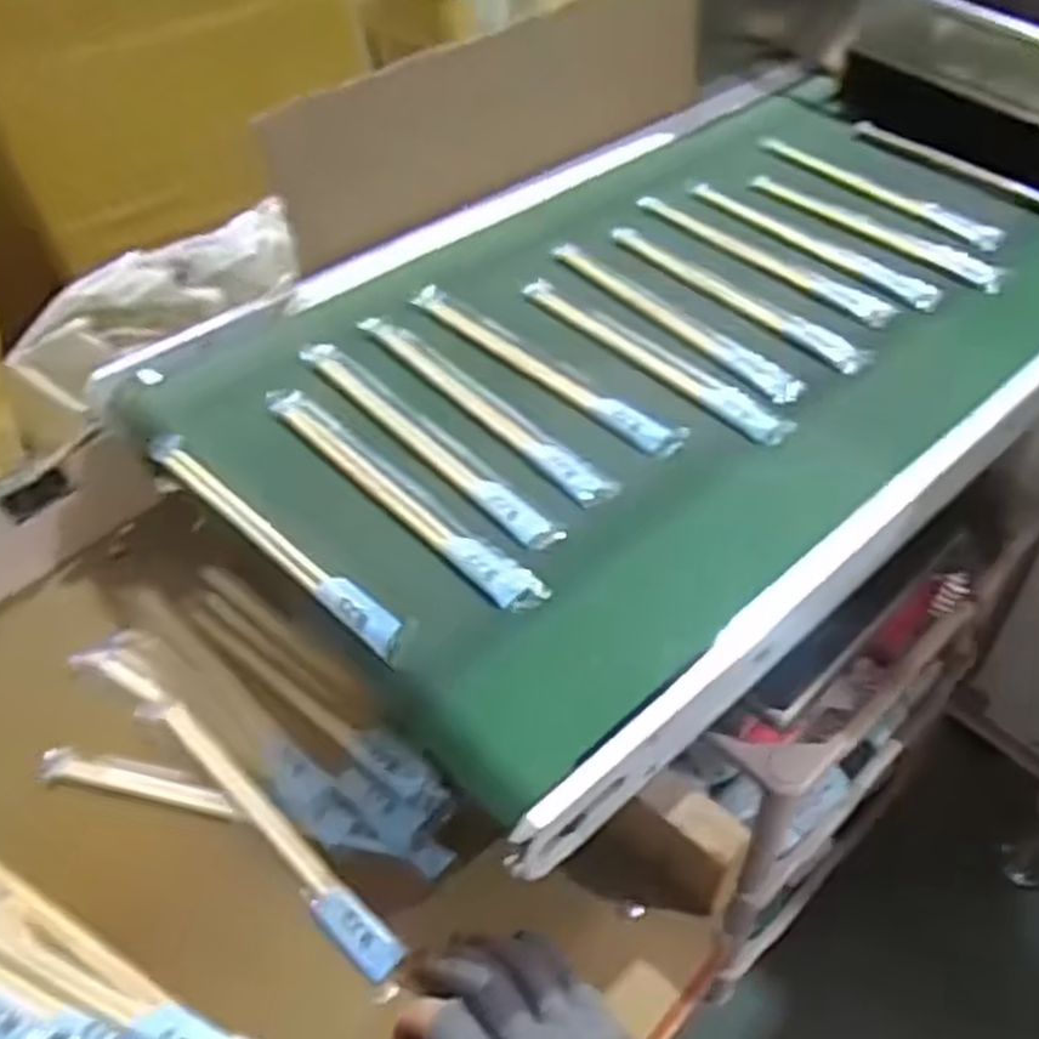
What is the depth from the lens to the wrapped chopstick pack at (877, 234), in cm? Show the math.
Edge pixels: (757, 176), (1001, 284)
Real size across the view ≈ 20.7 cm
Apparent size = √((1001 − 757)² + (284 − 176)²) = 267 px
Focal length ≈ 960 px
Depth = focal length × real size / apparent size = 960 × 20.7 / 267 = 74.4 cm
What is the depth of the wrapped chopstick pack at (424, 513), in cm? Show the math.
Edge pixels: (267, 395), (536, 606)
Real size across the view ≈ 19.2 cm
Apparent size = √((536 − 267)² + (606 − 395)²) = 342 px
Depth = focal length × real size / apparent size = 960 × 19.2 / 342 = 53.9 cm
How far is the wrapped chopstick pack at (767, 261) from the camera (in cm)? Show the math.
Edge pixels: (641, 197), (891, 321)
Real size across the view ≈ 20.6 cm
Apparent size = √((891 − 641)² + (321 − 197)²) = 279 px
Depth = focal length × real size / apparent size = 960 × 20.6 / 279 = 70.9 cm
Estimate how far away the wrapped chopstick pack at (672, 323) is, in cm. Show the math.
Edge pixels: (561, 245), (798, 399)
Real size across the view ≈ 19.2 cm
Apparent size = √((798 − 561)² + (399 − 245)²) = 283 px
Depth = focal length × real size / apparent size = 960 × 19.2 / 283 = 65.1 cm
